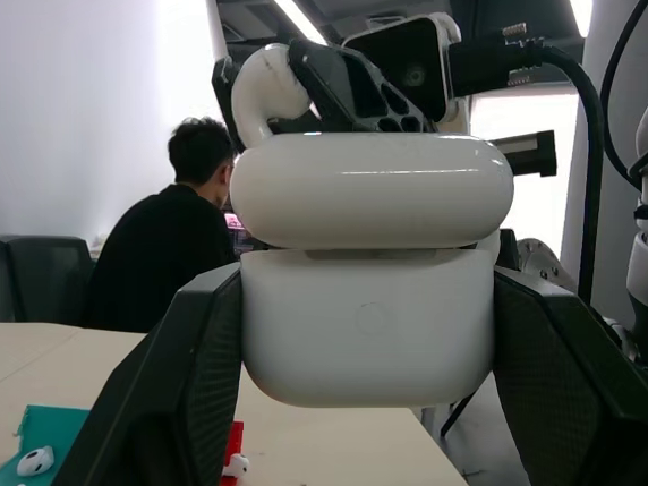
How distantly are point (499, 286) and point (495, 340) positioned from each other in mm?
11

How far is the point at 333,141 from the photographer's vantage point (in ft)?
0.262

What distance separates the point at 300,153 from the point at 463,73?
0.149 metres

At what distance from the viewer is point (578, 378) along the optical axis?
0.200 feet

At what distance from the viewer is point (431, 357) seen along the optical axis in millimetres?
81

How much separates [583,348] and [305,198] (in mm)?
49

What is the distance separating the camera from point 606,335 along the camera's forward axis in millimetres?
64

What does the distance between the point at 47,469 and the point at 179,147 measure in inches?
34.11

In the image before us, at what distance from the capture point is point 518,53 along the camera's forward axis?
0.613 feet

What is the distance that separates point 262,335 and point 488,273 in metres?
0.045

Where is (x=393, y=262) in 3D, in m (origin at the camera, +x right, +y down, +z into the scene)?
(0.013, 0.004, 0.086)

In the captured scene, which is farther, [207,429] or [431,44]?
[431,44]

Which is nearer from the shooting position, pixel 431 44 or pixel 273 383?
pixel 273 383

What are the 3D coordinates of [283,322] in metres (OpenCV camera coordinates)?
(-0.008, 0.015, 0.085)

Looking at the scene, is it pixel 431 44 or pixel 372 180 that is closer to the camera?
pixel 372 180

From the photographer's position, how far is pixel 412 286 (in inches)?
3.27

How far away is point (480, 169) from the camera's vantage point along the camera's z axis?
0.252 ft

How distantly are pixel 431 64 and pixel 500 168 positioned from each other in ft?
0.432

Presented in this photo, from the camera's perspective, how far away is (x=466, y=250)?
0.086m

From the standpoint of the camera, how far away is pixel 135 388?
0.061 metres

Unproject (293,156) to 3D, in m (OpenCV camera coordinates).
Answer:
(-0.005, -0.015, 0.079)
